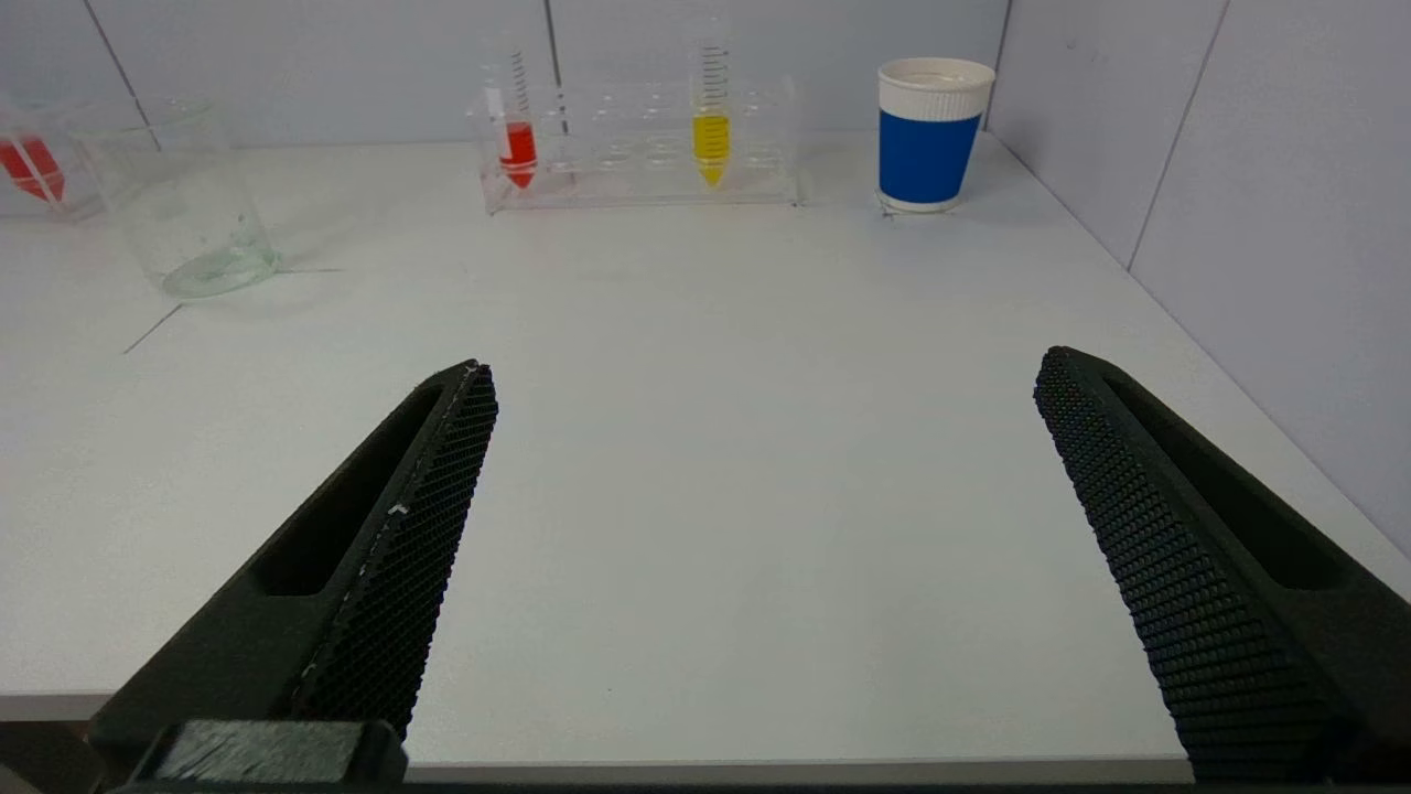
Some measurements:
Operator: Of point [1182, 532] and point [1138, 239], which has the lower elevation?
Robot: Point [1138, 239]
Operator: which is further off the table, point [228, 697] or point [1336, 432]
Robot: Point [228, 697]
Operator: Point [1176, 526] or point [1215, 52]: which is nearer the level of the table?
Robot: Point [1215, 52]
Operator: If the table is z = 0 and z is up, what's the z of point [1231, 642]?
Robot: 14.8 centimetres
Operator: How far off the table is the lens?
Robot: 21.7 centimetres
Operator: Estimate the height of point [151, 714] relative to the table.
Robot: 15.7 centimetres
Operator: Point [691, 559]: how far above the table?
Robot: 0.0 centimetres
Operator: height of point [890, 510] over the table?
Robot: 0.0 centimetres
